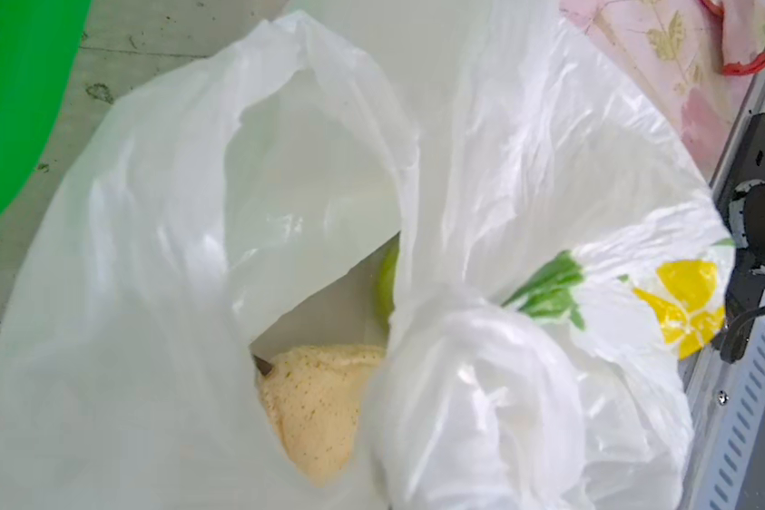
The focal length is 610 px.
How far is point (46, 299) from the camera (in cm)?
9.6
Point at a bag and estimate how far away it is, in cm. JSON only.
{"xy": [419, 109], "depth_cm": 13.8}
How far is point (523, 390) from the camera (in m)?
0.10
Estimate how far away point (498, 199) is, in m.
0.13
